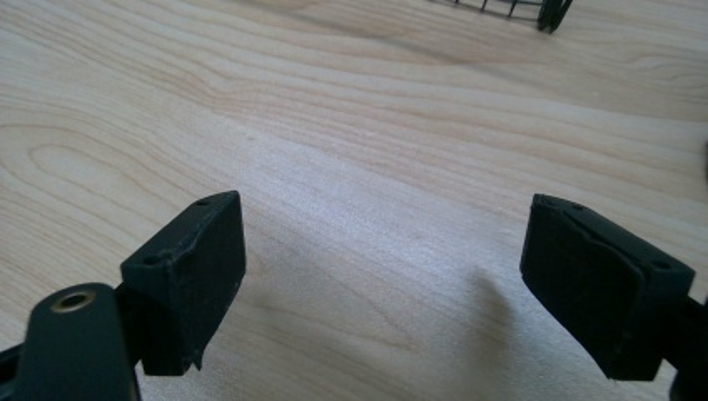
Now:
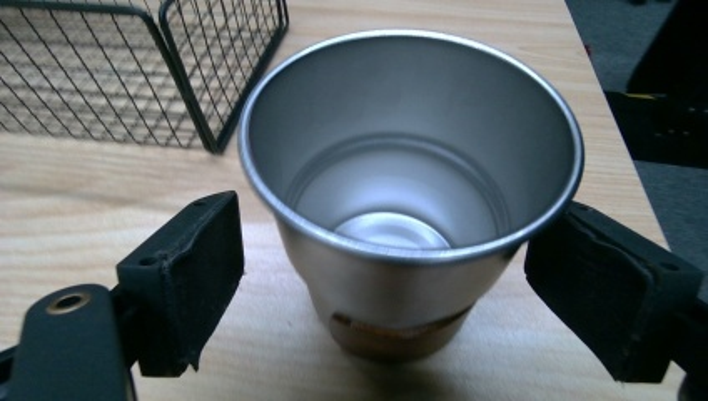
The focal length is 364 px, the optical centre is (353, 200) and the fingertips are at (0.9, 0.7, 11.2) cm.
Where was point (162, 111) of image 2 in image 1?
out of view
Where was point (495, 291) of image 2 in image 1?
out of view
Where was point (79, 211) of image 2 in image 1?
[407, 60]
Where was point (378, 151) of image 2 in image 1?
out of view
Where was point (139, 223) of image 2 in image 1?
[479, 85]
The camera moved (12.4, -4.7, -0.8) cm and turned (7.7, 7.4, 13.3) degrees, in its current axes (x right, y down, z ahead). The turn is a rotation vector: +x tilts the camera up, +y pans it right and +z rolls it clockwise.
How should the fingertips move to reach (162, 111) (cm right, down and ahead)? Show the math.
In image 1: out of view, so can't triangulate
Depth ≈ 20.1 cm
Right of the camera = (x - centre x) · depth / focal length = (162 - 353) · 20.1 / 364 = -10.5 cm
Down from the camera = (y - centre y) · depth / focal length = (111 - 200) · 20.1 / 364 = -4.9 cm
From the fingertips = (right, down, depth) - fingertips = (-10.5, -4.9, 20.1) - (0.9, 0.7, 11.2) = (-11.4, -5.6, 8.9) cm
Between the fingers? no
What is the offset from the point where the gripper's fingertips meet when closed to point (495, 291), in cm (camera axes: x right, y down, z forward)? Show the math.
In image 1: out of view, so can't triangulate
Depth ≈ 14.7 cm
Right of the camera = (x - centre x) · depth / focal length = (495 - 353) · 14.7 / 364 = 5.7 cm
Down from the camera = (y - centre y) · depth / focal length = (291 - 200) · 14.7 / 364 = 3.7 cm
From the fingertips = (right, down, depth) - fingertips = (5.7, 3.7, 14.7) - (0.9, 0.7, 11.2) = (4.8, 3.0, 3.5) cm
Between the fingers? no
